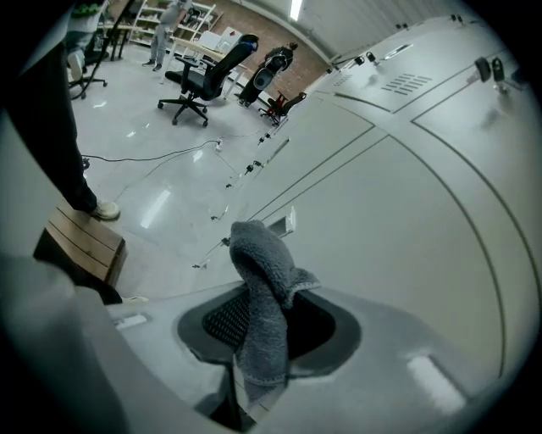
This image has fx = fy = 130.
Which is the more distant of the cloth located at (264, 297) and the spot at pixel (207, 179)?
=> spot at pixel (207, 179)
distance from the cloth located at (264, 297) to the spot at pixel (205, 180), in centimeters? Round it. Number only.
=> 114
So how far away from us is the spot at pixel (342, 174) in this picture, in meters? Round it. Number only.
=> 0.13
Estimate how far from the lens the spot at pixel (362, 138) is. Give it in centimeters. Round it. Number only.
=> 12
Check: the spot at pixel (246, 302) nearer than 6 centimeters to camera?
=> No.
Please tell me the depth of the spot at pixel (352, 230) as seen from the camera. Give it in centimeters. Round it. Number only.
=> 9
